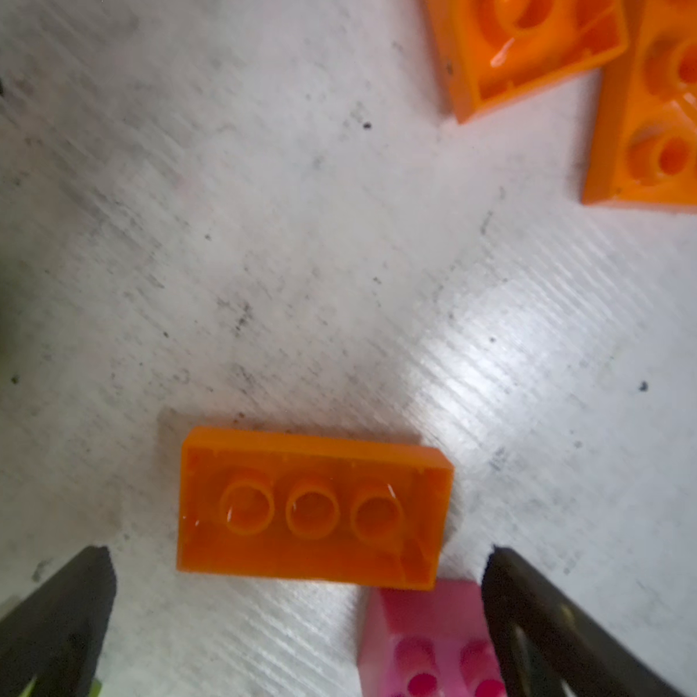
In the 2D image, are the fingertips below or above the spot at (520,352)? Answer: below
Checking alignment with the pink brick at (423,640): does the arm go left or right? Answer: right
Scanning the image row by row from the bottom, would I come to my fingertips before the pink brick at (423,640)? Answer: no
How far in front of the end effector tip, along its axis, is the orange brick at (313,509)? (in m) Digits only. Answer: 0.005
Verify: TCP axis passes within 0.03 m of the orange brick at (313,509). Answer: yes
